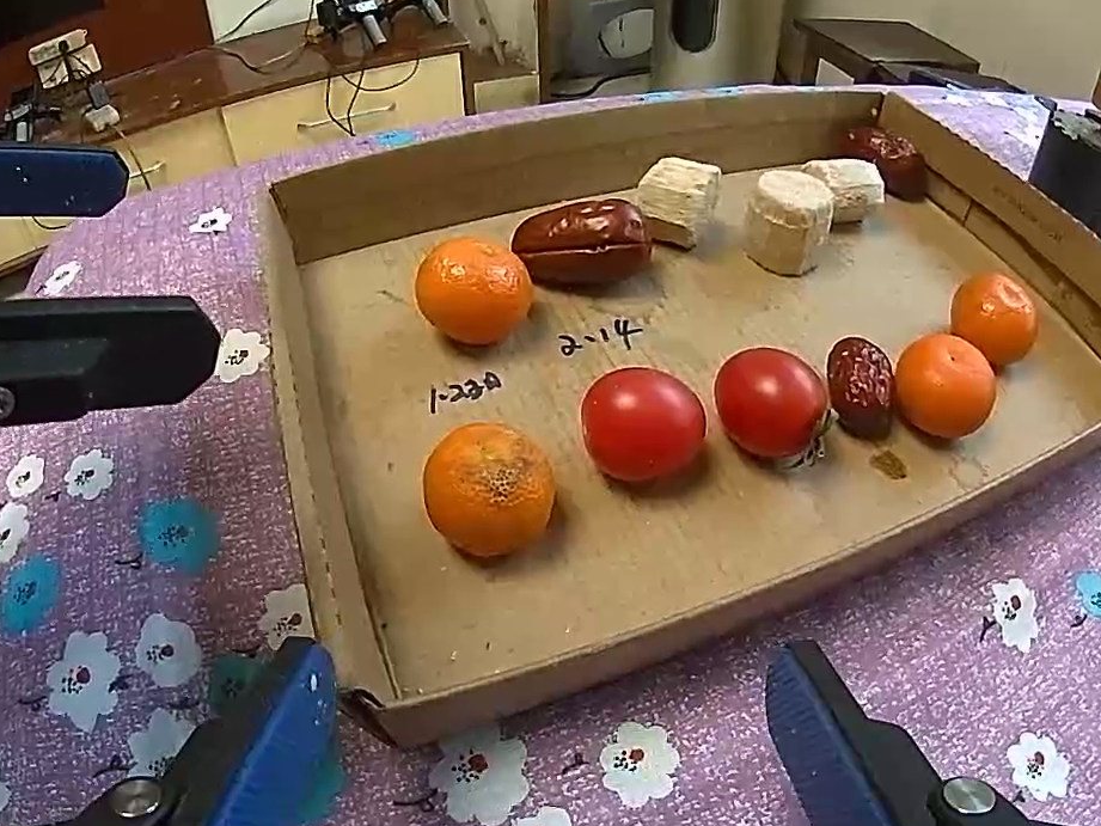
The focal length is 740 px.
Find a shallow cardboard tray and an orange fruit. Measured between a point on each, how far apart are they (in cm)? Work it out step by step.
Shallow cardboard tray: at (438, 638), depth ≈ 17.3 cm
Orange fruit: at (490, 477), depth ≈ 17.0 cm
Offset across the image ≈ 4.1 cm
Depth offset = 17.3 - 17.0 = 0.3 cm
Distance = sqrt(offset across the image^2 + depth offset^2) = sqrt(4.1^2 + 0.3^2) = 4.1 cm
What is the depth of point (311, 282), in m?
0.262
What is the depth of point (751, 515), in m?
0.193
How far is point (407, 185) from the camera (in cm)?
26.7
